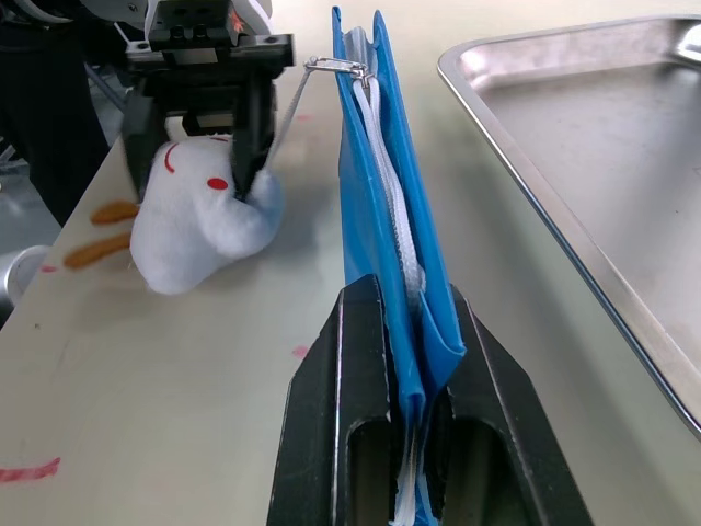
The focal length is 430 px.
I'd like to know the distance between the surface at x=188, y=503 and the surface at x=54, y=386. About 71 mm.
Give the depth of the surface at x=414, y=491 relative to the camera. About 69 mm.
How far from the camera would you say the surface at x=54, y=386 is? About 151 mm.
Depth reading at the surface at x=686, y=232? About 182 mm.
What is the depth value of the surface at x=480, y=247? About 182 mm.
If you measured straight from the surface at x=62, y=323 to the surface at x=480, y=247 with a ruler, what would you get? About 174 mm.
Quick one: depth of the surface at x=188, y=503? About 121 mm.
